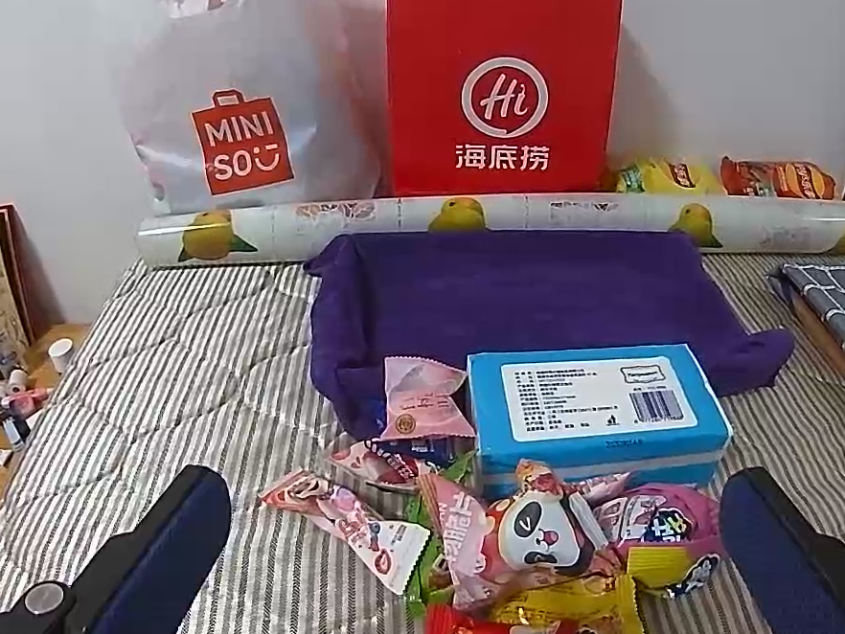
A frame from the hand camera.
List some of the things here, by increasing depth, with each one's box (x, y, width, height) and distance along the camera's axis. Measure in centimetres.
- red snack packet: [419, 460, 203, 150]; 24.2 cm
- panda candy packet: [596, 485, 126, 112]; 26.1 cm
- pink candy packet: [596, 485, 127, 73]; 26.9 cm
- pink candy packet: [260, 470, 171, 126]; 28.7 cm
- blue white box: [468, 344, 264, 155]; 34.2 cm
- pink candy packet: [329, 442, 104, 51]; 35.6 cm
- pink candy packet: [376, 356, 99, 85]; 35.8 cm
- purple towel: [306, 231, 487, 207]; 53.2 cm
- yellow snack packet: [607, 158, 118, 36]; 66.7 cm
- red snack packet: [720, 157, 116, 43]; 69.6 cm

